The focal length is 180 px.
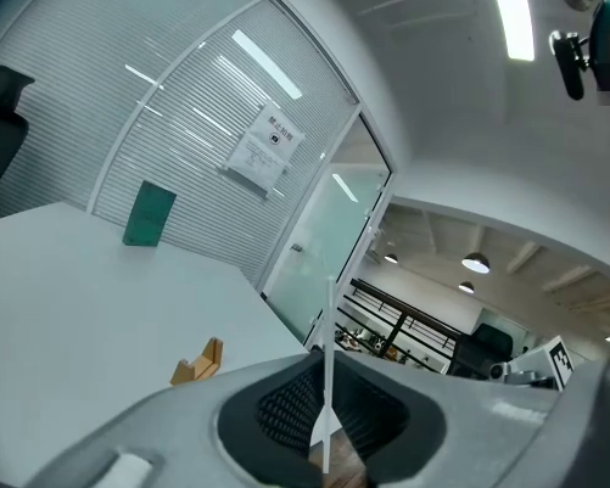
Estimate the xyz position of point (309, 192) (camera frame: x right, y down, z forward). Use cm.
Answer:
(3.3, -39.3, 139.7)

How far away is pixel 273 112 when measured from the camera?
3.437 feet

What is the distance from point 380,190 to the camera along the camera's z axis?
208.0 cm

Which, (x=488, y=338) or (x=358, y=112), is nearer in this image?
(x=488, y=338)

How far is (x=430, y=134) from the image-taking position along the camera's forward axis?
210.2cm

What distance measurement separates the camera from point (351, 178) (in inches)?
92.47

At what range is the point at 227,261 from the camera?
116.2 cm

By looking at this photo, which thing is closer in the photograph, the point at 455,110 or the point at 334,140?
the point at 334,140

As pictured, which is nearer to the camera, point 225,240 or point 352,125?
point 225,240

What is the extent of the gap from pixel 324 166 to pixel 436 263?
18.641ft

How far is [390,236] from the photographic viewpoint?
237.59 inches

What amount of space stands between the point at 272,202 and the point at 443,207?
1.778 metres

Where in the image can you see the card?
(328, 353)

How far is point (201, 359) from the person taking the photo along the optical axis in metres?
0.301

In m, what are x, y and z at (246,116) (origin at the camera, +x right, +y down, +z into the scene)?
(-0.357, -0.754, 0.975)

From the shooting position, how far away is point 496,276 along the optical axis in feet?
12.628

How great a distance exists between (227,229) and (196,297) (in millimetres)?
630

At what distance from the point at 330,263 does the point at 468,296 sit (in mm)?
5325

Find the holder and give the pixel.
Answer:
(195,364)
